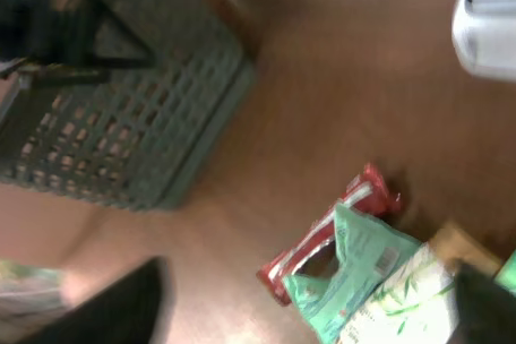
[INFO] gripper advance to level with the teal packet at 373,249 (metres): 0.173
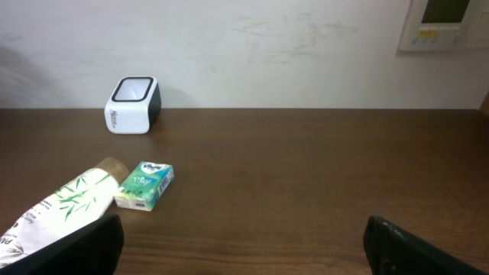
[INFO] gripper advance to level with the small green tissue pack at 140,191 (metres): 0.190
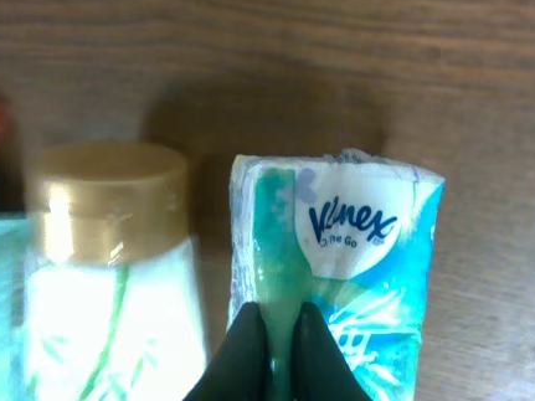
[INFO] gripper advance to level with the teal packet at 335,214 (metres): 0.005
